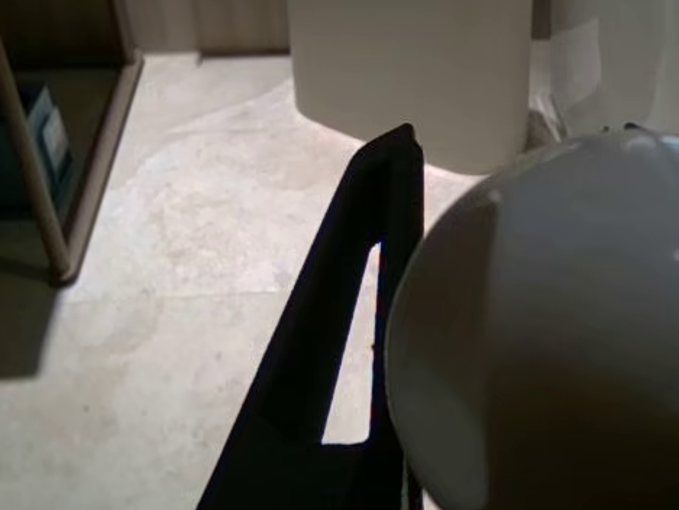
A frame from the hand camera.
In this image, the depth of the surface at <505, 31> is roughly 41.2 in.
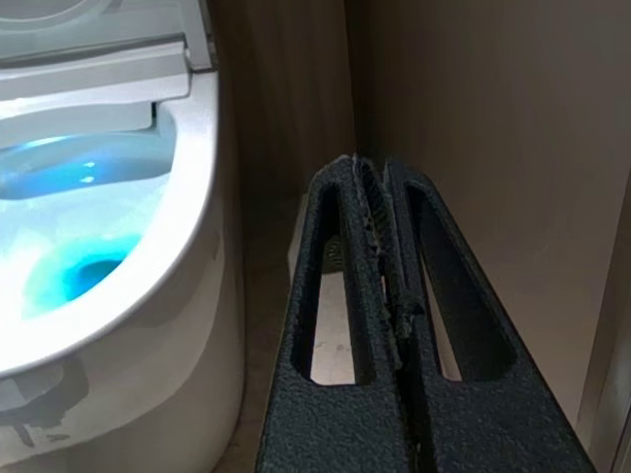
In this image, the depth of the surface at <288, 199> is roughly 49.7 in.
